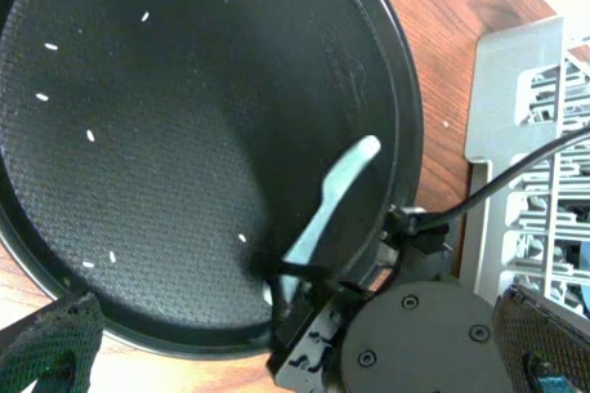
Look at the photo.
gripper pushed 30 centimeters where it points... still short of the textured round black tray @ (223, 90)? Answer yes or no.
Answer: no
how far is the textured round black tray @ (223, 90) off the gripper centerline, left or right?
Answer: The sideways correction needed to align the end effector with the textured round black tray @ (223, 90) is 0.058 meters left.
